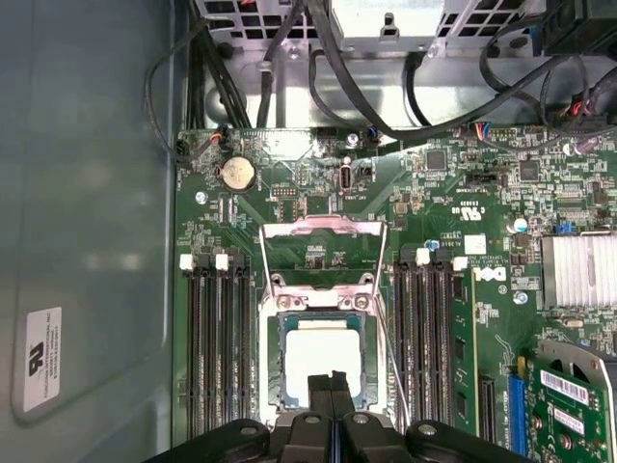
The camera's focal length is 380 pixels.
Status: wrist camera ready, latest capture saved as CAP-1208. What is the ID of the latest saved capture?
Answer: CAP-1208
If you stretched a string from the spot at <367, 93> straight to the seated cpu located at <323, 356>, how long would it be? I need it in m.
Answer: 0.172
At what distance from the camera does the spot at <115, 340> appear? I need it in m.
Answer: 0.169
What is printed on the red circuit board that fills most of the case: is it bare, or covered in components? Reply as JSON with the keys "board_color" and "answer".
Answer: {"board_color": "green, not red", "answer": "covered in components"}
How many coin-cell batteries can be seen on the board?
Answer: There is one coin-cell battery.
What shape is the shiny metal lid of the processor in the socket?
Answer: It is roughly rectangular, close to a square.
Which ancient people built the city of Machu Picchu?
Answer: The Inca
